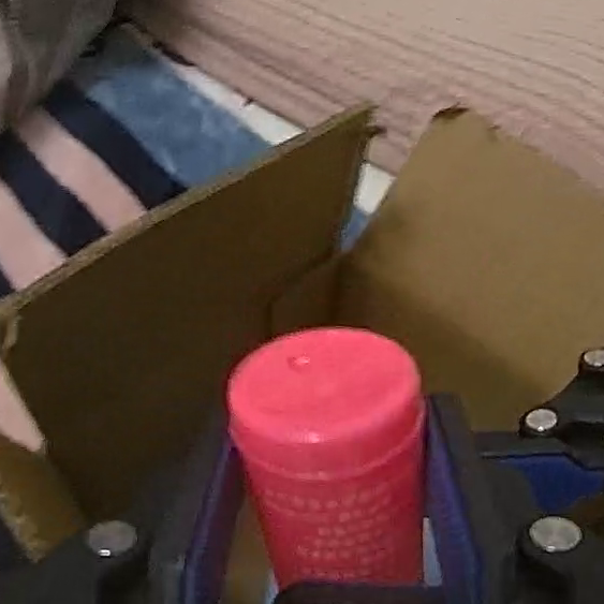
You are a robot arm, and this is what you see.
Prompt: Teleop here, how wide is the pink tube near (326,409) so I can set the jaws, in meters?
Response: 0.029 m

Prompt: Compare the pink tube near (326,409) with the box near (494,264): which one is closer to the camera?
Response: the pink tube

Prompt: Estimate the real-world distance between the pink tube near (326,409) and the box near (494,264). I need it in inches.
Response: 5.6 in

